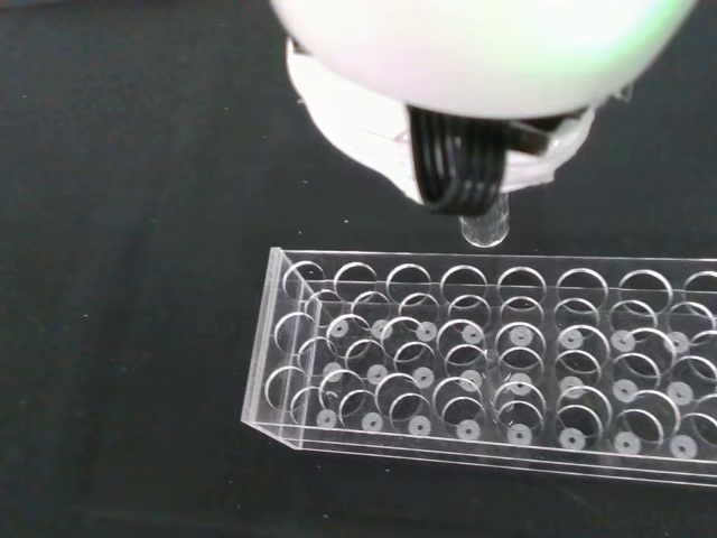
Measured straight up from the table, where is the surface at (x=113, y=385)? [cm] 0.0 centimetres
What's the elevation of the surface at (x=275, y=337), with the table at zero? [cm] 6.6 centimetres
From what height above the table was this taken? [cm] 34.1 centimetres
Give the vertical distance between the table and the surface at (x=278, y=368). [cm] 5.9 centimetres
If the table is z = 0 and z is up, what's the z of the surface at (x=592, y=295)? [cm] 1.7 centimetres
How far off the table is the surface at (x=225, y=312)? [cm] 0.0 centimetres
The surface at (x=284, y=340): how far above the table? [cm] 5.7 centimetres
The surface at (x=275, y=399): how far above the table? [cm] 5.7 centimetres
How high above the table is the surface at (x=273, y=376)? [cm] 6.2 centimetres
